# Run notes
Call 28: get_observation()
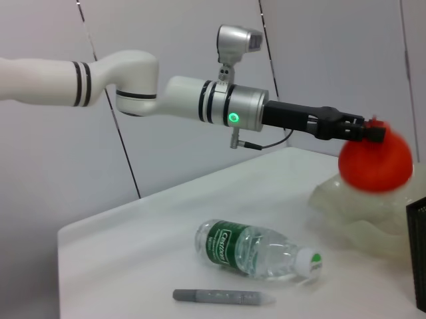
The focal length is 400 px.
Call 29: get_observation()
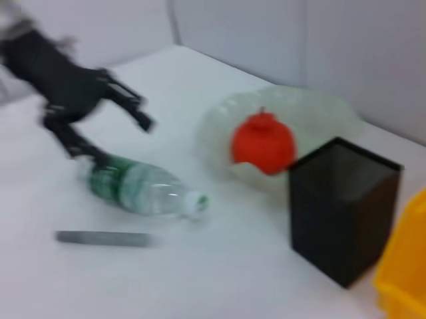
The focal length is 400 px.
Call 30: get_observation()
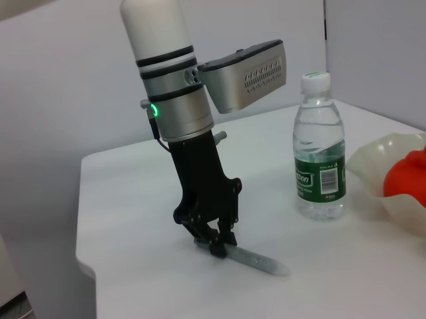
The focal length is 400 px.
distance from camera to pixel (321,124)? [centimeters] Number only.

45.7

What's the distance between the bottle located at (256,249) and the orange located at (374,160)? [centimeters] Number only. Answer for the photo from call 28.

17.4

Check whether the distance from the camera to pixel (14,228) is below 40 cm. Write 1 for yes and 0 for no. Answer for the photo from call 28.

0

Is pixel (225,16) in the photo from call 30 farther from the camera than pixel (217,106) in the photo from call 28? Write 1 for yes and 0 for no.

1

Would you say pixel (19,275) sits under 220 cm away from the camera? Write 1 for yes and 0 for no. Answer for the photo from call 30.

1

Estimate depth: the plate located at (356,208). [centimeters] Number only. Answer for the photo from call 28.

59.5

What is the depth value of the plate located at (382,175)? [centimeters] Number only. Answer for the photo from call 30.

53.3

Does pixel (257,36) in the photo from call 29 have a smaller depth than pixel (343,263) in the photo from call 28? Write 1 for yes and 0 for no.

0

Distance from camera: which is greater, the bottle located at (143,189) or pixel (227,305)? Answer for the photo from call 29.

bottle located at (143,189)

